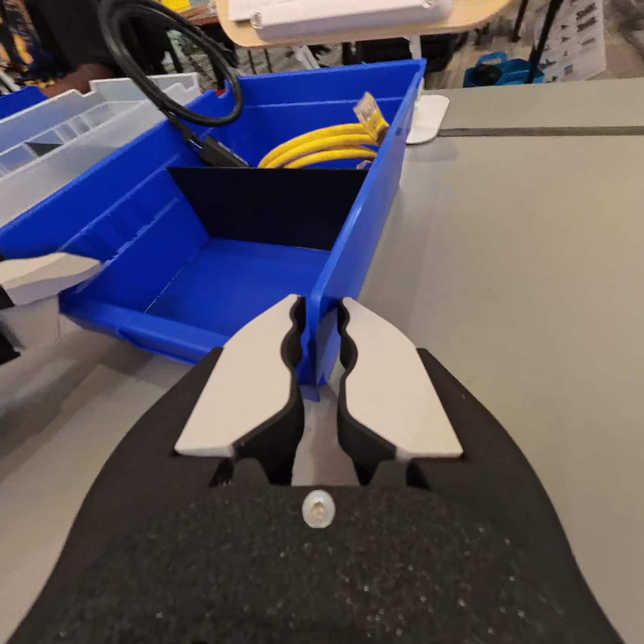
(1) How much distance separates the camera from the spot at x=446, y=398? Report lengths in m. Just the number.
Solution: 0.076
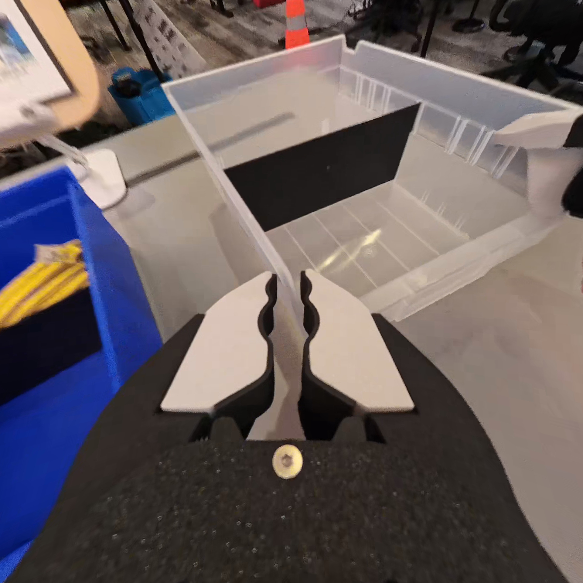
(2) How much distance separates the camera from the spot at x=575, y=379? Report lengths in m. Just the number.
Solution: 0.196
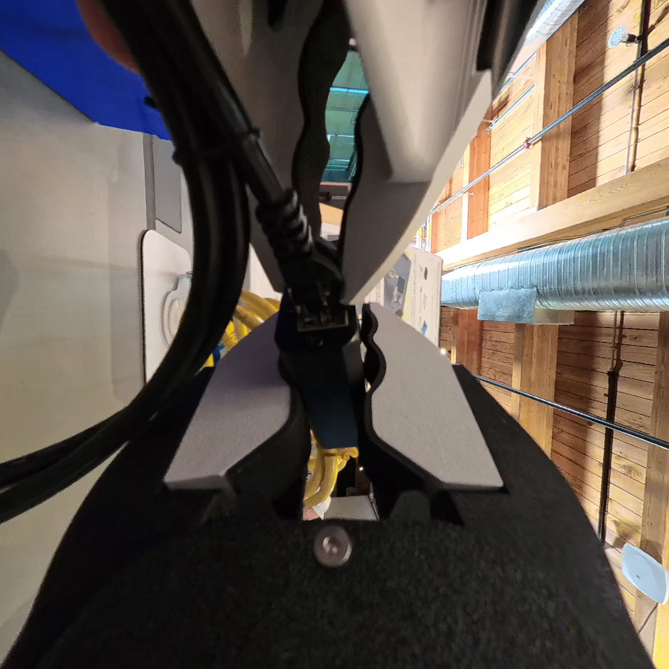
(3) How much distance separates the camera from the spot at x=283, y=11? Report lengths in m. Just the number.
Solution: 0.074
